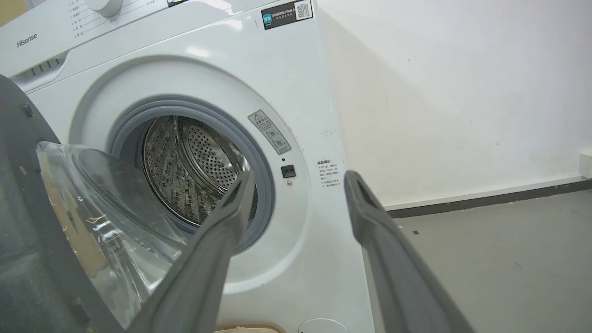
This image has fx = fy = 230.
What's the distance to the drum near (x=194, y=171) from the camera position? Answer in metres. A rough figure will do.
0.83 metres

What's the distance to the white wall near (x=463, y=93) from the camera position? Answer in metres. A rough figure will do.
0.71 metres

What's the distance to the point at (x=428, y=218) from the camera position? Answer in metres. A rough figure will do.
0.90 metres

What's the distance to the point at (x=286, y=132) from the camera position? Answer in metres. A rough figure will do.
0.37 metres

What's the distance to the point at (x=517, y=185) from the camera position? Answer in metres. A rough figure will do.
0.80 metres

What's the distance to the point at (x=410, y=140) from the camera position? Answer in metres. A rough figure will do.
0.79 metres

